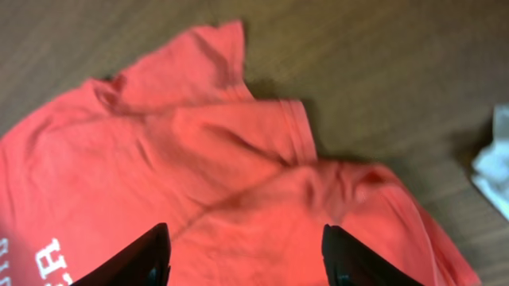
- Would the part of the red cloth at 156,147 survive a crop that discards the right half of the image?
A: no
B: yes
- B
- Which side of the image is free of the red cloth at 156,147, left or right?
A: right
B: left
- A
